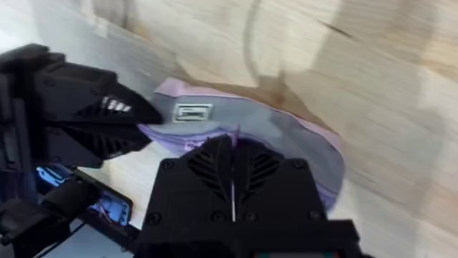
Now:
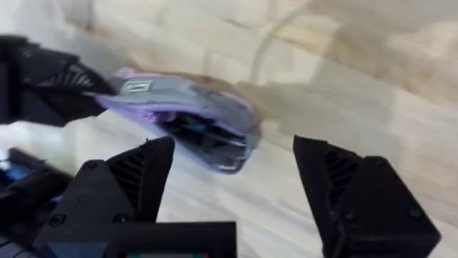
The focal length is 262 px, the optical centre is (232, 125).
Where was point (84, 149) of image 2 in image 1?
[121, 161]
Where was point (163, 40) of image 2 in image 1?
[225, 47]
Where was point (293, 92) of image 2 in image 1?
[408, 129]
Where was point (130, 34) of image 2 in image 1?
[180, 35]
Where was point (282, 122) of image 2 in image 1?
[381, 164]
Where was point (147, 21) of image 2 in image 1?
[204, 19]
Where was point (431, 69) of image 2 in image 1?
out of view
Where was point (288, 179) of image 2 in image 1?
[375, 227]
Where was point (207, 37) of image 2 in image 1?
[290, 47]
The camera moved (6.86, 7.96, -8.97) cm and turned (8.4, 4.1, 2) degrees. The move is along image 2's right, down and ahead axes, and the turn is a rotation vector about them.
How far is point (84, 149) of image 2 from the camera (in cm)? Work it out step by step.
Same point in image 1: (121, 161)
Lens distortion: small
With the camera's turn undone = (121, 161) rotated by (-8.4, -4.1, -2) degrees = (96, 208)
Disparity in y = 208 - 149 = 59 px
Pixels from centre = 208 - 125 = 83 px
Depth = (focal length · move down - pixels from centre · move ahead) / disparity = (262 · 7.96 - 83 · (-8.97)) / 59 = (2085.52 - (-744.51)) / 59 = 2830.03 / 59 = 48.0 cm
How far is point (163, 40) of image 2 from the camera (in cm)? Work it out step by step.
Same point in image 1: (225, 47)
Lens distortion: small
With the camera's turn undone = (225, 47) rotated by (-8.4, -4.1, -2) degrees = (205, 88)
Disparity in y = 88 - 40 = 48 px
Pixels from centre = 88 - 125 = -37 px
Depth = (focal length · move down - pixels from centre · move ahead) / disparity = (262 · 7.96 - (-37) · (-8.97)) / 48 = (2085.52 - 331.89) / 48 = 1753.63 / 48 = 36.5 cm
